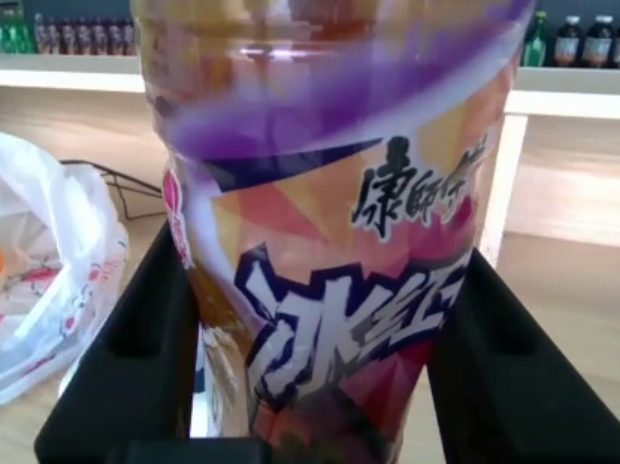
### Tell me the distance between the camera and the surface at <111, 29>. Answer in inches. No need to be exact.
65 in.

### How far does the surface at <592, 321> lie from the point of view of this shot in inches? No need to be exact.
16 in.

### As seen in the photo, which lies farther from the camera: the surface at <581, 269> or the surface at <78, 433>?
The surface at <581, 269>.

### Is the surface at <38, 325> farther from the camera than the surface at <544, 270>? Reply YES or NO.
NO.

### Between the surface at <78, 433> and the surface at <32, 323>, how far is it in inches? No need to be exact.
14 in.

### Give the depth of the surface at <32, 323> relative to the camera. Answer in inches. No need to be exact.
14 in.

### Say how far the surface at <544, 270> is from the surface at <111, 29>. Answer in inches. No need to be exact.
66 in.

